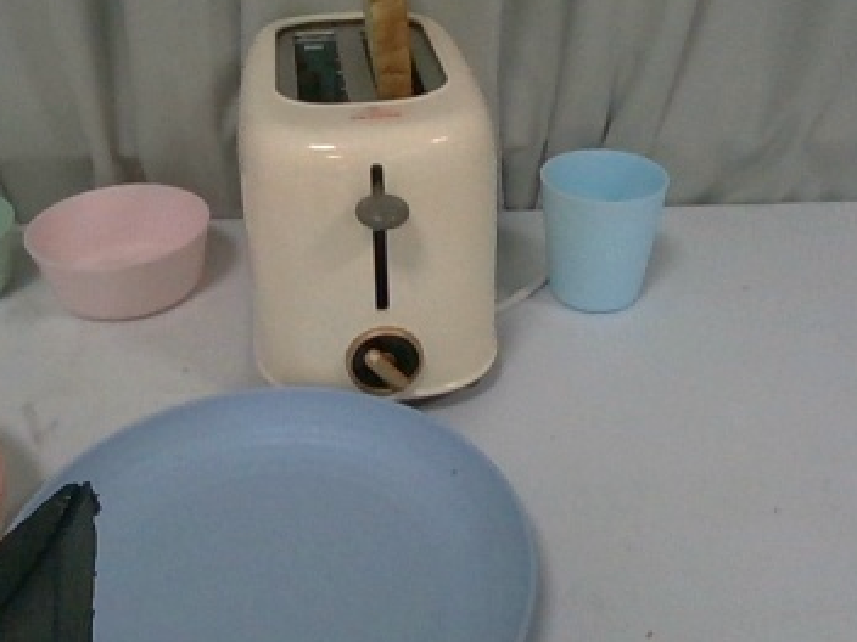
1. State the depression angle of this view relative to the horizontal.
33°
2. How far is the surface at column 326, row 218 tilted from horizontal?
86°
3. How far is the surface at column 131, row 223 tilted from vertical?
28°
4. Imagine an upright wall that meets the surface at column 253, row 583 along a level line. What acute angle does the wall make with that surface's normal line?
1°
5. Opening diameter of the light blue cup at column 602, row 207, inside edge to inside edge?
73 mm
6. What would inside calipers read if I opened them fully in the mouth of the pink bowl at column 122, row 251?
110 mm
